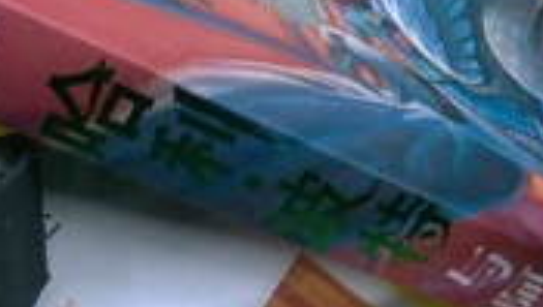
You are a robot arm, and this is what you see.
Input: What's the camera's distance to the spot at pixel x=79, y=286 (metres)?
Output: Roughly 0.103 m.
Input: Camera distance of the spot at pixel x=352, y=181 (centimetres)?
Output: Roughly 9.2 cm.
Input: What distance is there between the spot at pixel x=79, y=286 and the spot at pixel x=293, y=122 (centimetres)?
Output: Roughly 4.3 cm.
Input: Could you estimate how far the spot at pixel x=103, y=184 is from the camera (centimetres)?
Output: Roughly 11.1 cm.
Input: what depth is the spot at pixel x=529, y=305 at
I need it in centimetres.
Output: Roughly 10.7 cm.
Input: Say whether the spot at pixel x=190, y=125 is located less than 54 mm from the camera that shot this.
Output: No.
